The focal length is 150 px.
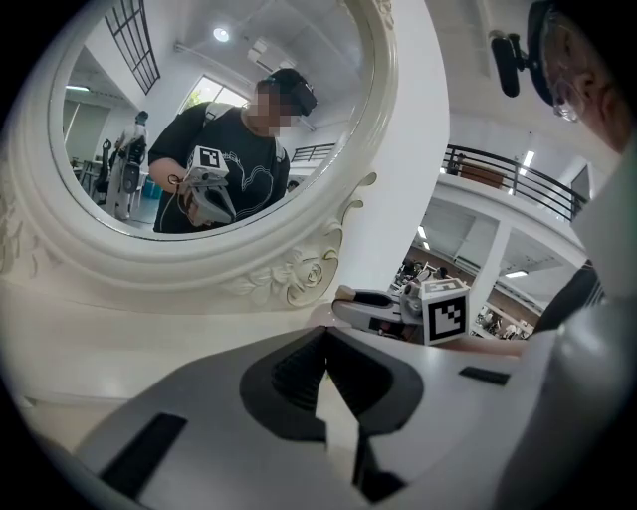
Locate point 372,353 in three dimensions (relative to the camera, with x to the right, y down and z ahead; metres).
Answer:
(0.027, 0.052, 0.068)

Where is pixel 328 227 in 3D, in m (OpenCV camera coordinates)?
(0.014, -0.046, 0.255)

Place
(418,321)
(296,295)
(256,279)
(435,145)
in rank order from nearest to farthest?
1. (418,321)
2. (256,279)
3. (296,295)
4. (435,145)

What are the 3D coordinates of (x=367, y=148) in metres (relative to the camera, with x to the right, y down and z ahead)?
(0.082, -0.183, 0.223)

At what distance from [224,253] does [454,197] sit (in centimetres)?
318.5

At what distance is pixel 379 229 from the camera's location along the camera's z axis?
45.7cm

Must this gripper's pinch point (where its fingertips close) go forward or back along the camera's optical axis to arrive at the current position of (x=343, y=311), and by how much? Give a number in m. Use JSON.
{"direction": "forward", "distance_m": 0.104}

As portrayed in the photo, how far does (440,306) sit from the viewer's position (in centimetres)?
15.0

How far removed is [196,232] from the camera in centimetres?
15.6

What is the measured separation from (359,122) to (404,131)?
0.732 feet

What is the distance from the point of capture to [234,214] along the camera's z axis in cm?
18.1

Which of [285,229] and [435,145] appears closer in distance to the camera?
[285,229]

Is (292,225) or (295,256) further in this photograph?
(295,256)

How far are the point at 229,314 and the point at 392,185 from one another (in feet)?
1.650

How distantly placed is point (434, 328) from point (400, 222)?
511mm

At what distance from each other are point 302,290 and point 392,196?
1.279 ft

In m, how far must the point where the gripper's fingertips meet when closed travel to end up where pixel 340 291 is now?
0.128

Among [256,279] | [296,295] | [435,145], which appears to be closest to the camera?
[256,279]

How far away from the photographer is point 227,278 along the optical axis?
0.577ft

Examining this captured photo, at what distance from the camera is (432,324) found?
0.496 feet

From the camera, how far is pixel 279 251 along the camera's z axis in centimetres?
20.8

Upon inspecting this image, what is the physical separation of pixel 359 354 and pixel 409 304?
164 millimetres

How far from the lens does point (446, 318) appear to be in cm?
14.7

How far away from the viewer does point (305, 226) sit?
0.711ft

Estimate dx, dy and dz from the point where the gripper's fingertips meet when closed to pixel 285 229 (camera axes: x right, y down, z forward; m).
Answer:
(-0.056, -0.087, 0.087)

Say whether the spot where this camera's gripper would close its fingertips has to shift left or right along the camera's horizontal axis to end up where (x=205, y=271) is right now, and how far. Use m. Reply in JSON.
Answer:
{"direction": "left", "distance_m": 0.144}

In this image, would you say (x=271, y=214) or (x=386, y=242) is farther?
(x=386, y=242)
